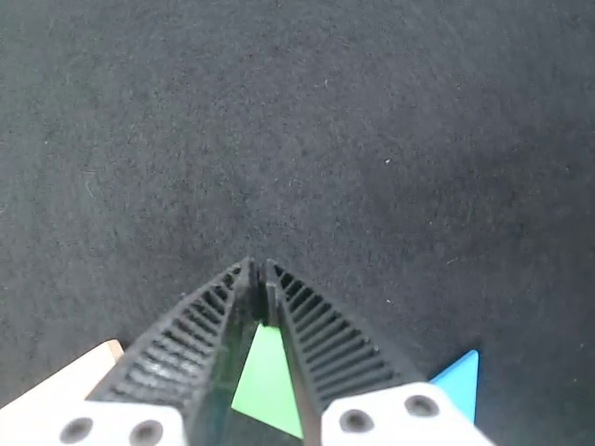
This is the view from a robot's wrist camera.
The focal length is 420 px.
- How far is point (62, 82) from me, looking through this camera? Report lengths in centimetres.
- 22.7 centimeters.
- Estimate the distance that separates point (319, 337) and point (191, 268). Report lengths in centimetres.
- 11.2 centimeters.
- depth of point (376, 306)
Report lengths in centimetres.
- 17.2 centimeters.
- From where the camera is, is point (329, 386) the more distant one compared to point (486, 314)? Reply YES or NO.
- NO.
- Camera-to-point (191, 268) range? Report lengths in centimetres.
- 19.4 centimeters.
- Range to point (59, 364)? Report lengths in centimetres.
- 20.2 centimeters.
